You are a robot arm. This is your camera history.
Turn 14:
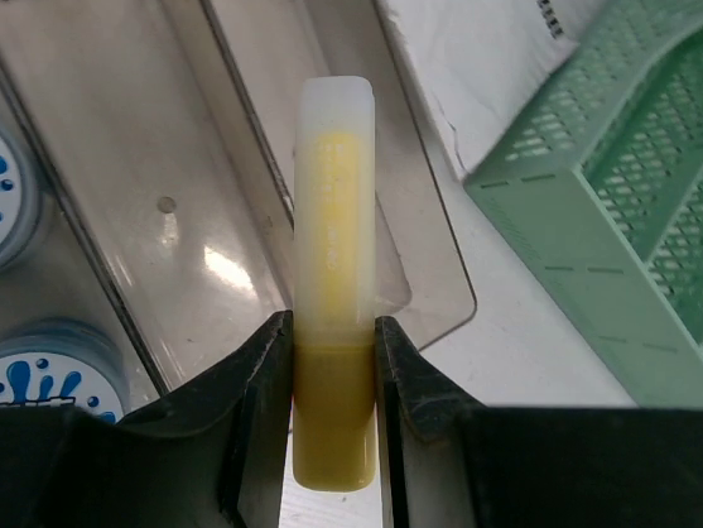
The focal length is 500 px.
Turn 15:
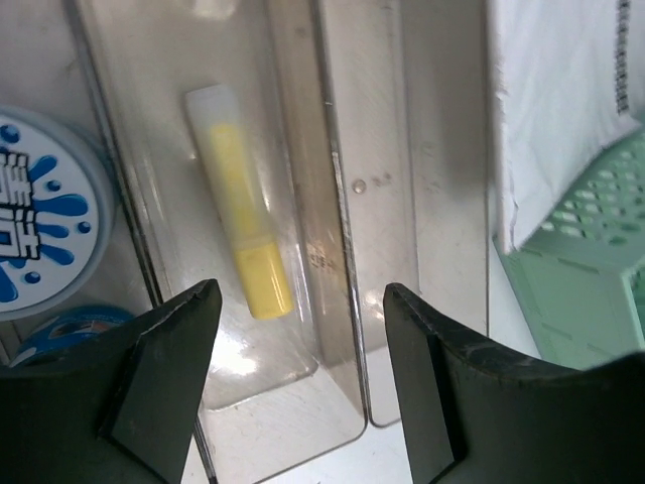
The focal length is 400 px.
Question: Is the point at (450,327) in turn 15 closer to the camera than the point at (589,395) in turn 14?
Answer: Yep.

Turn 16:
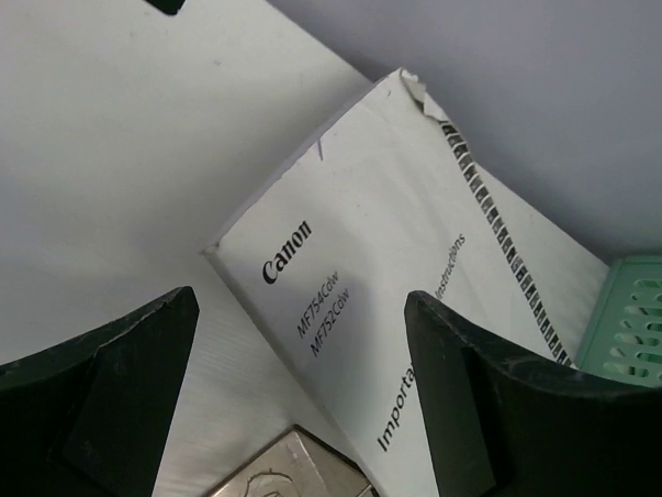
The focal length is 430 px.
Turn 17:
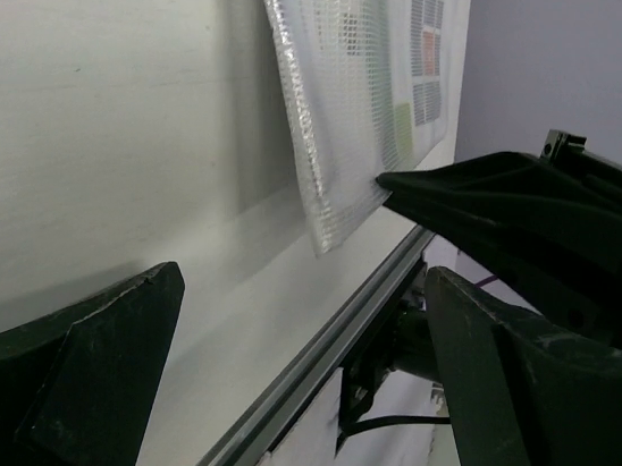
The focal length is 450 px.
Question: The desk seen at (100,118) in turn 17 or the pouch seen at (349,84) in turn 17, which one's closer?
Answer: desk

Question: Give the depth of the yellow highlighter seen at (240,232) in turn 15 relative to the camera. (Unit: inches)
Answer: 8.0

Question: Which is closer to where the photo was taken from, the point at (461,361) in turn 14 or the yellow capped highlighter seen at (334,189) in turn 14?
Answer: yellow capped highlighter seen at (334,189) in turn 14

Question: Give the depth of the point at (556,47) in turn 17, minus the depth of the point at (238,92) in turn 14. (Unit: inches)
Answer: 9.5

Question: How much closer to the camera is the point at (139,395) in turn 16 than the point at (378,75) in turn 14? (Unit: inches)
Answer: 7.8

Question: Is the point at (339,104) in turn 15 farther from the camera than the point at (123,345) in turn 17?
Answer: Yep.

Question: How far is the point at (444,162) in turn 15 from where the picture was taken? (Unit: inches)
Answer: 9.9

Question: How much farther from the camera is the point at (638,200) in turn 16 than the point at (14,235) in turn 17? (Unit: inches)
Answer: 6.9

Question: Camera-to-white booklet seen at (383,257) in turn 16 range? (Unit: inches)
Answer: 7.3

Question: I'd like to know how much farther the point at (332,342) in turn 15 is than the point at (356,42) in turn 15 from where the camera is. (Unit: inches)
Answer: 1.6

